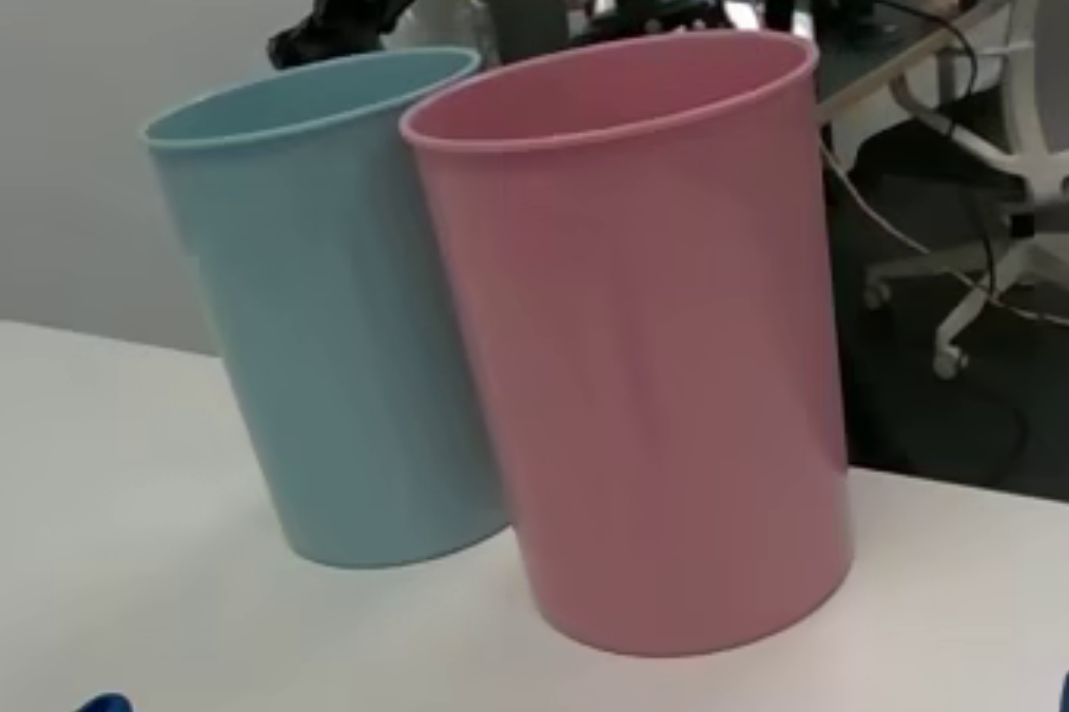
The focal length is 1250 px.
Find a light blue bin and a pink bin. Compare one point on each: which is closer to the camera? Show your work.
Light blue bin: pixel (311, 242), depth ≈ 53.8 cm
Pink bin: pixel (643, 289), depth ≈ 43.9 cm
Comparison: 43.9 < 53.8
Closer: pink bin
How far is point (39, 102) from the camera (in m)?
1.692
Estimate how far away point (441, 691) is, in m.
0.517
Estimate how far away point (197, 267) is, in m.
0.569
